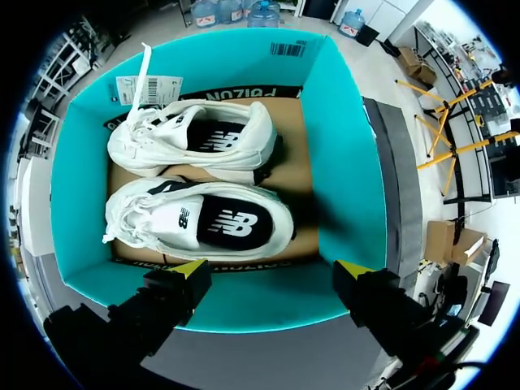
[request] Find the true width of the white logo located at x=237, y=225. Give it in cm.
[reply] 2.5cm
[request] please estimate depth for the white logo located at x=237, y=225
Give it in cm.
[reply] 19.9cm
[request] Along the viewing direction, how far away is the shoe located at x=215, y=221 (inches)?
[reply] 7.8in
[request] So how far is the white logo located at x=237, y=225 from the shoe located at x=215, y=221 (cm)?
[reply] 2.8cm
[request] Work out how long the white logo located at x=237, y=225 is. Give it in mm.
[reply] 45mm
